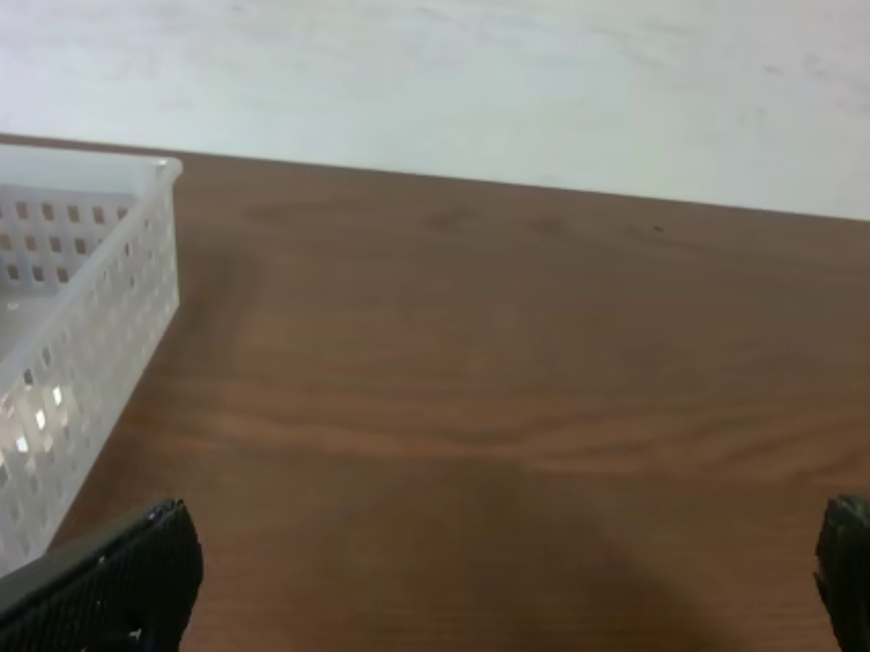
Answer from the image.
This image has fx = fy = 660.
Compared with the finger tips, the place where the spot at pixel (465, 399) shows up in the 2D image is higher.
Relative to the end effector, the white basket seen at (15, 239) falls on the left.
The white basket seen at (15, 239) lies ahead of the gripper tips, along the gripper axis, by 280 mm.
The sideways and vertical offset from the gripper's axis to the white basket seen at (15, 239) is 274 mm to the left and 47 mm down.
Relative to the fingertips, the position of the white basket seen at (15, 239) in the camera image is higher.
